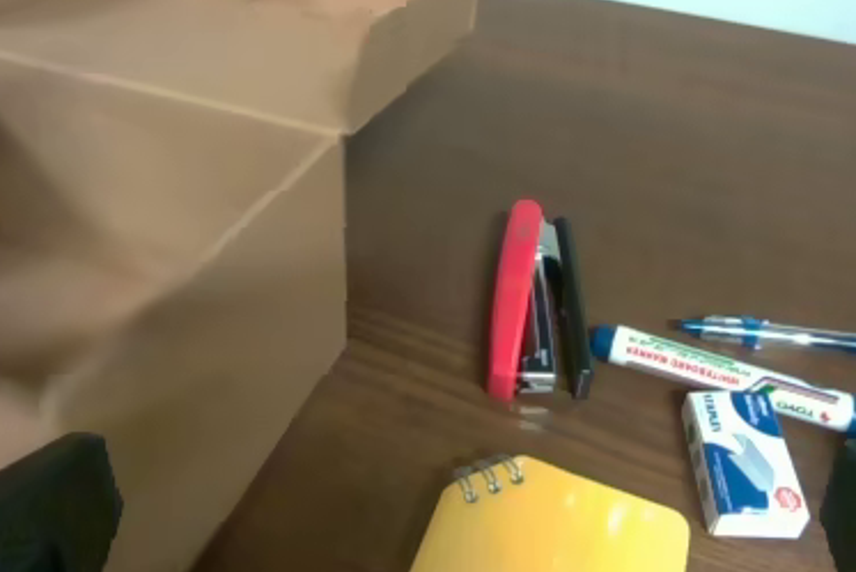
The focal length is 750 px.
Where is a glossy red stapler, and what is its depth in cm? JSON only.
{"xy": [538, 313], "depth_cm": 30.7}
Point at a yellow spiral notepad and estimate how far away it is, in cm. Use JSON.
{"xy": [542, 543], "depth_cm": 23.4}
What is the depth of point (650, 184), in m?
0.409
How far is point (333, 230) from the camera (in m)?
0.266
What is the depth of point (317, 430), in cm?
27.8
